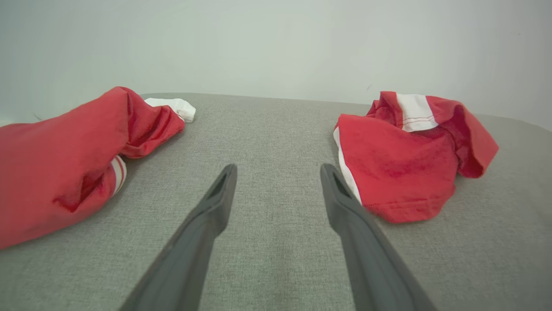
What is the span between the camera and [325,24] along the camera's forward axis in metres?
0.53

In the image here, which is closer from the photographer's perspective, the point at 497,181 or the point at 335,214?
the point at 335,214

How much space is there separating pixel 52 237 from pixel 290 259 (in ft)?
0.65

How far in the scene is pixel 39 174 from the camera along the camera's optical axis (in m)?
0.14

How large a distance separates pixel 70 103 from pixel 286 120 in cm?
70.8

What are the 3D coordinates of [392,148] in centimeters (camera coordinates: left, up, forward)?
(-12.5, 0.2, 22.2)

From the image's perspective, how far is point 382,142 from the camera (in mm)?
229

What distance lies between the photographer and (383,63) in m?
0.59

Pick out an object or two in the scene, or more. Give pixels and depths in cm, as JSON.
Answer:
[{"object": "garment", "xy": [401, 168], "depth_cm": 21.3}]

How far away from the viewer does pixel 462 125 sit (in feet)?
0.67

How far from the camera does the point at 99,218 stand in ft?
0.59

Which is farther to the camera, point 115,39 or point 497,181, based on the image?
point 115,39

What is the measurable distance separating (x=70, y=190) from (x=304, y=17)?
565 millimetres

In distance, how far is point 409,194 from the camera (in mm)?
192

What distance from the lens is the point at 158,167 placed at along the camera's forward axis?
232 millimetres

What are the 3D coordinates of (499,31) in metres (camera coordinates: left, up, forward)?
(-0.624, 0.331, 0.537)

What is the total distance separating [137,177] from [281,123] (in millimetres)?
200

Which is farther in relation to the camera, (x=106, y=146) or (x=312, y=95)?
(x=312, y=95)
